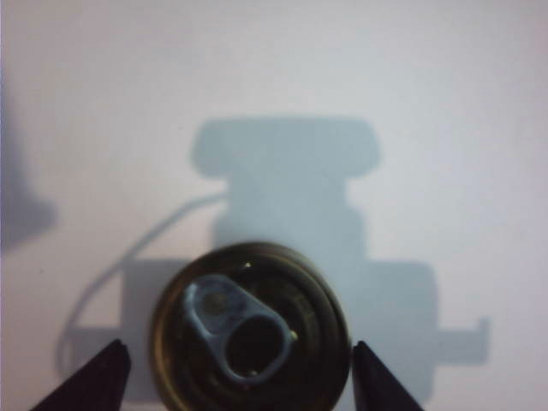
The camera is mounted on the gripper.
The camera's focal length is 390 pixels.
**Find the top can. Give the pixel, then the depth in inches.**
column 250, row 336, 4.2 inches

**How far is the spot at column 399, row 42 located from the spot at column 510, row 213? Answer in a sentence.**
The vector from the spot at column 399, row 42 to the spot at column 510, row 213 has a length of 3.7 inches.

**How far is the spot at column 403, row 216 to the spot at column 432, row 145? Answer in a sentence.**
The real-world distance between the spot at column 403, row 216 and the spot at column 432, row 145 is approximately 1.4 inches.

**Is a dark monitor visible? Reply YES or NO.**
NO.

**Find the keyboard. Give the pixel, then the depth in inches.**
No keyboard in view, so I can't say.

